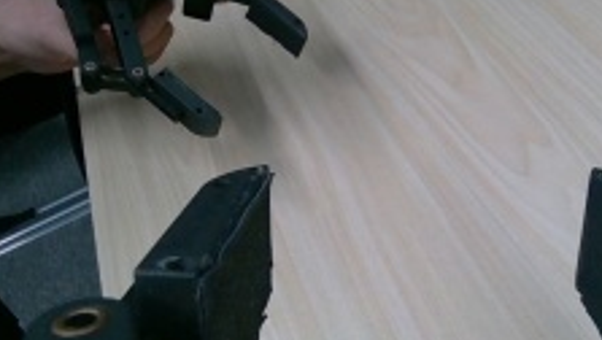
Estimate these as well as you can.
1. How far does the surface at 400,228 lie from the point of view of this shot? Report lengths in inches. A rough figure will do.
From the viewpoint of this photo, the surface at 400,228 is 12 in away.
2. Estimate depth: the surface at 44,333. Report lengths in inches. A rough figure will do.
Relative to the camera, the surface at 44,333 sits at a depth of 3 in.
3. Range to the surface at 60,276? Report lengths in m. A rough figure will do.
From the lens, the surface at 60,276 is about 1.30 m away.
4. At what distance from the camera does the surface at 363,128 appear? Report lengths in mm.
Relative to the camera, the surface at 363,128 sits at a depth of 359 mm.
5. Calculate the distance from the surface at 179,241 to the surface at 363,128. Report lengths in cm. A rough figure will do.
distance from the surface at 179,241 to the surface at 363,128 is roughly 29 cm
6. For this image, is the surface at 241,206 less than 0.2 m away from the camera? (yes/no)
Yes.
